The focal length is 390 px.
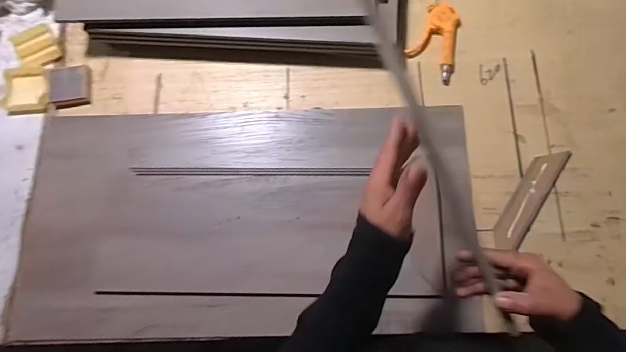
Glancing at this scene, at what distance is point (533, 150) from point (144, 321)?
26.19 inches

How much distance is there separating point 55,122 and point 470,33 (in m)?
0.742

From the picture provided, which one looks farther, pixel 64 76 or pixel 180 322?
pixel 64 76

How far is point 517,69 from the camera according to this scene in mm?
669

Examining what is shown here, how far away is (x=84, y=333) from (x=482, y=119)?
0.712 metres

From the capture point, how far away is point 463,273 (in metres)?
0.422

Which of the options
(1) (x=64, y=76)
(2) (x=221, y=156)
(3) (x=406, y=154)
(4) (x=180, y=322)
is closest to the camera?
(3) (x=406, y=154)

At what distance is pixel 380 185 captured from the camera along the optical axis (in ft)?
1.198

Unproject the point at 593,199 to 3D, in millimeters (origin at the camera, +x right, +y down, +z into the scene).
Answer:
(457, 38, 600)

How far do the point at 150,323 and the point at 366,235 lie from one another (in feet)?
1.299

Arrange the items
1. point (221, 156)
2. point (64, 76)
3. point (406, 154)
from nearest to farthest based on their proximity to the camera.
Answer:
point (406, 154) < point (221, 156) < point (64, 76)

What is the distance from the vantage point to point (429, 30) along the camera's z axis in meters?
0.689

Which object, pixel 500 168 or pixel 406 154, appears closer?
pixel 406 154

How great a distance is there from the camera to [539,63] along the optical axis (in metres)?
0.669

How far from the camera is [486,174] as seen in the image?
625 mm

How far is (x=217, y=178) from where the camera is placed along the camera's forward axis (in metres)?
0.662

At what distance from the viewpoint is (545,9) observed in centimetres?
69.4

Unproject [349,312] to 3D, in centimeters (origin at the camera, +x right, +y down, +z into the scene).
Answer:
(3.7, 13.7, 38.7)

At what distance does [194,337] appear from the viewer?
22.95 inches

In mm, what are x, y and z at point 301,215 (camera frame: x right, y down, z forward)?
(-17, 64, 634)

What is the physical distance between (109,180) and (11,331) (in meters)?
0.256

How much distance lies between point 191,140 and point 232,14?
243mm
